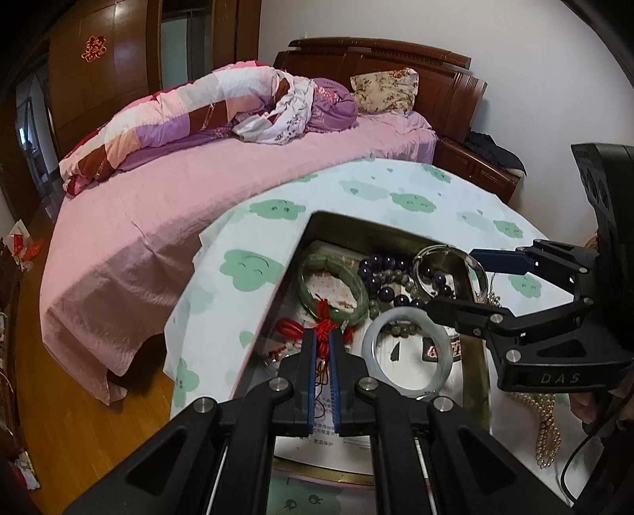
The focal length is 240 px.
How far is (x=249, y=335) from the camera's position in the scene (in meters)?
0.173

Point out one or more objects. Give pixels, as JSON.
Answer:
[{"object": "red cord", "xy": [325, 325]}]

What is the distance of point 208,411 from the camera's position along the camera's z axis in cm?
6.0

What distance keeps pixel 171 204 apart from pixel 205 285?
0.486 m

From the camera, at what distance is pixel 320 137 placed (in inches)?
35.73

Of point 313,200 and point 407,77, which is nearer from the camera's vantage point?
point 313,200

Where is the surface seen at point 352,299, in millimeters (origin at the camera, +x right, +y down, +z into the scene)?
(28, 23, 207)

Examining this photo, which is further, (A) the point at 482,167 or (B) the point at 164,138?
(A) the point at 482,167

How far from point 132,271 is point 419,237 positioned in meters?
0.597

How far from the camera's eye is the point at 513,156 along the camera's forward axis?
102.9 centimetres

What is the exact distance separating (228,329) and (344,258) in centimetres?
12.6

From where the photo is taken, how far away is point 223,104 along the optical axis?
0.733 metres

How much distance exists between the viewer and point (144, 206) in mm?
531

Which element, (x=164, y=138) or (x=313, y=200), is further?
(x=164, y=138)

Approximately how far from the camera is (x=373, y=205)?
306 mm

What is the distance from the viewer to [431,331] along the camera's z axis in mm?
177

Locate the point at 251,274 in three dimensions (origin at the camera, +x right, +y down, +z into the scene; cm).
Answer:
(-6.0, 0.1, 21.1)

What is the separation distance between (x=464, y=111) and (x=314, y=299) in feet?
5.169
